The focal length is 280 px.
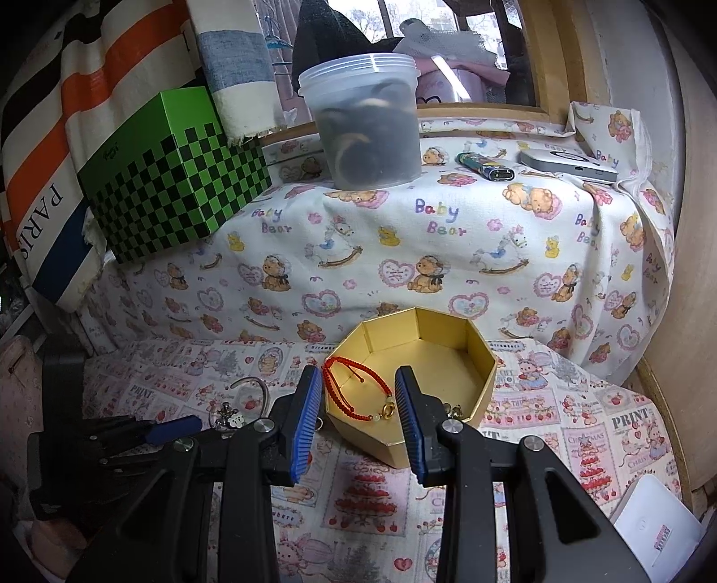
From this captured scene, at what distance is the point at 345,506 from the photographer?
14.3 centimetres

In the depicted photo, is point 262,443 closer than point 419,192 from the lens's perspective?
Yes

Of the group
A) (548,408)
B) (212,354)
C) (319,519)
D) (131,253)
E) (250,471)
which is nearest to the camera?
(250,471)

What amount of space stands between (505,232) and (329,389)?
0.16 meters

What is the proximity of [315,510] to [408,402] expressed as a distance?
12.1 cm

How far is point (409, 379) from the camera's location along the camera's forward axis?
0.352 feet

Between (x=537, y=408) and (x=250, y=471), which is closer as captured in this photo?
(x=250, y=471)

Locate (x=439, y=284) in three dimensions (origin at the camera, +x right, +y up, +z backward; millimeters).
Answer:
(66, 14, -218)

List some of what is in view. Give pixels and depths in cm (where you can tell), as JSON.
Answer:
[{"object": "lighter", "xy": [486, 166], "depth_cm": 17.6}, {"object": "green checkered box", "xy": [175, 180], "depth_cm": 16.3}, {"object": "white box", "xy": [654, 534]}, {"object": "clear plastic tub", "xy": [368, 126]}, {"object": "red cord bracelet", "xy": [354, 395]}, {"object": "gold octagonal box", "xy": [432, 366], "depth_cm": 22.2}]

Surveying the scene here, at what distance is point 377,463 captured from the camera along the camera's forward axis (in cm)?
16.6

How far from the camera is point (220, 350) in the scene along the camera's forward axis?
29.1cm

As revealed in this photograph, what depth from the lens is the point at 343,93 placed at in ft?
0.49

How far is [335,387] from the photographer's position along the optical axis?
0.18m

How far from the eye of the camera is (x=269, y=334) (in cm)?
29.1

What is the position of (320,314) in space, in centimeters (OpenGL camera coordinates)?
(-3.6, -1.1, -25.4)

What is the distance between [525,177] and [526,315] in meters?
0.12

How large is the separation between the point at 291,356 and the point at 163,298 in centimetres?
18.6

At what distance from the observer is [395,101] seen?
154 mm
